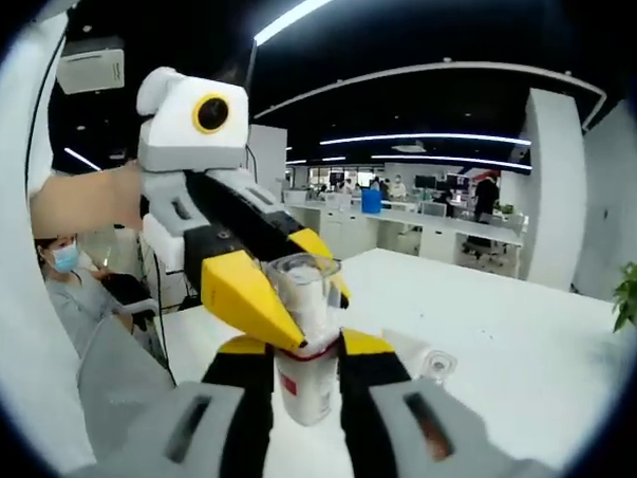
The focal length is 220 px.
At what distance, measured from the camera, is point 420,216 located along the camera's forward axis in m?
3.009

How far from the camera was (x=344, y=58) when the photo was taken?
2.083 m

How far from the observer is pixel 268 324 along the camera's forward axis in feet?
0.250

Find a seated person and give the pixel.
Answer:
(68, 288)

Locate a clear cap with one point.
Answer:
(302, 283)

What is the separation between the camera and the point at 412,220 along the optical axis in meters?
2.582

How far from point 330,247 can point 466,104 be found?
3278mm

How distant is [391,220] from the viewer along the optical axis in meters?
2.599

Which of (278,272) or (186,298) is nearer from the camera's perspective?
(278,272)

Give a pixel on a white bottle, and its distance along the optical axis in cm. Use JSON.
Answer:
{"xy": [306, 388], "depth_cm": 8.9}

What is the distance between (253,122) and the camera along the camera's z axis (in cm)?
444.6

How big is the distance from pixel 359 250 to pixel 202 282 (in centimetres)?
299.4

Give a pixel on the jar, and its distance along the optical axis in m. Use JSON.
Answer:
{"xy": [434, 364], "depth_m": 0.197}

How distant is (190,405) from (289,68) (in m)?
3.400

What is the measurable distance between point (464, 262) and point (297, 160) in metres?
4.761

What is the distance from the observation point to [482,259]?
310.2cm

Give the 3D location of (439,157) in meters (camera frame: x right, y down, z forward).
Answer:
(3.402, -2.239, 5.193)

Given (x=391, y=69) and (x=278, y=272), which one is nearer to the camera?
(x=278, y=272)

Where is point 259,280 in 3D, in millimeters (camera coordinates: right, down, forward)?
(-23, 17, 85)

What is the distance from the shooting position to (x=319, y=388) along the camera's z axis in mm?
91

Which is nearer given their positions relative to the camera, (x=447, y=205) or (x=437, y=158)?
(x=447, y=205)
